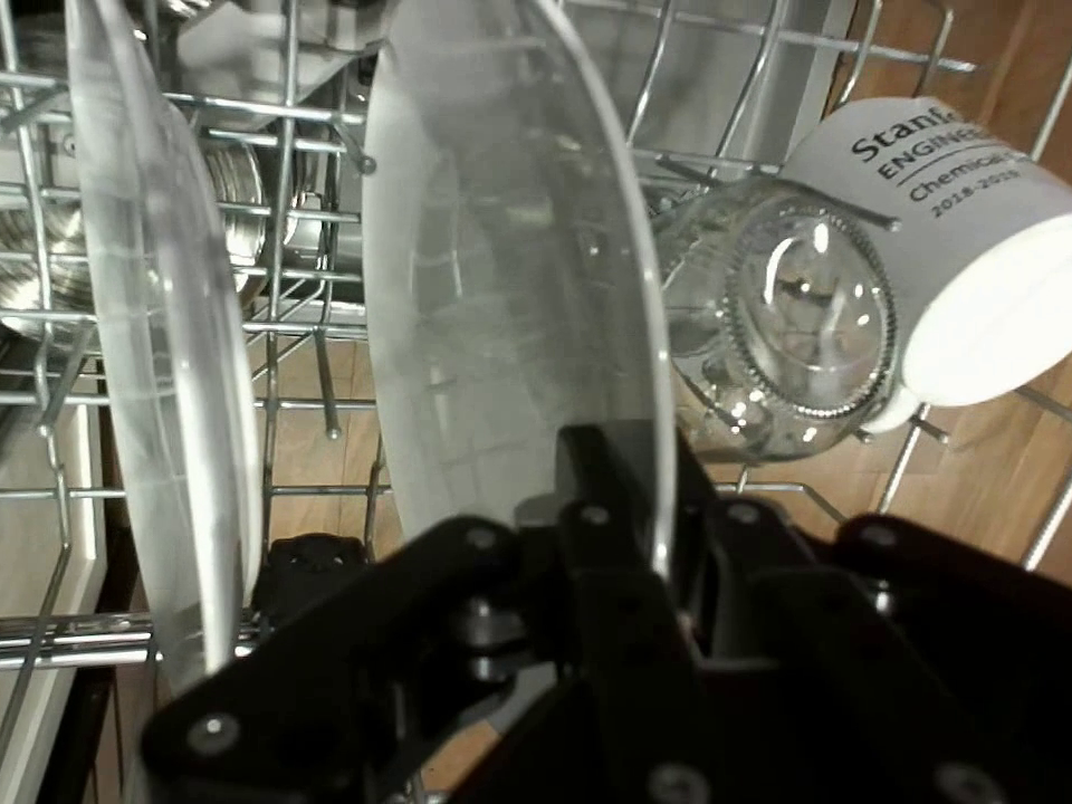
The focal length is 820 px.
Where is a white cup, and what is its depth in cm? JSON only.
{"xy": [1007, 255], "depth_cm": 25.5}
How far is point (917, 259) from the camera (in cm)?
26.7
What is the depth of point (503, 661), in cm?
12.3
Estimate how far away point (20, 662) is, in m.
0.32
